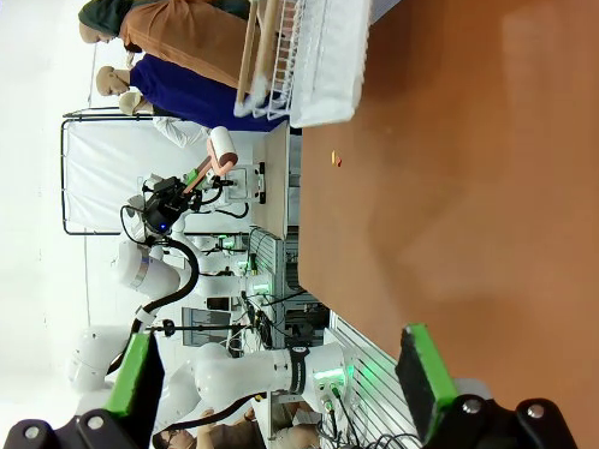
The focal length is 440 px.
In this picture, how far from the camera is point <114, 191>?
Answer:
3031 millimetres
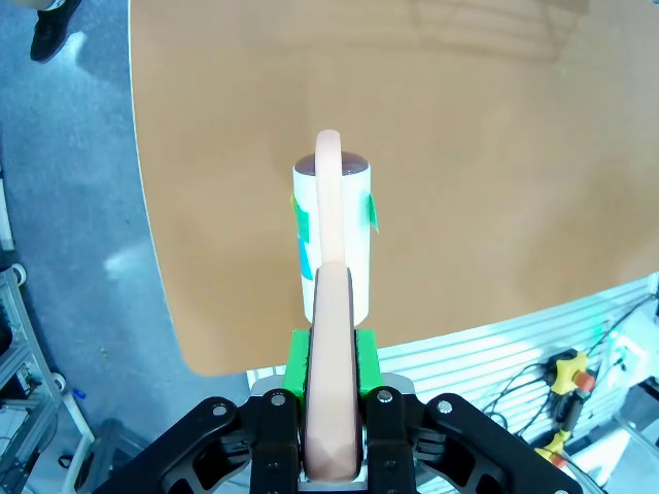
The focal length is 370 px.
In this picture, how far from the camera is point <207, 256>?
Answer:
417 millimetres
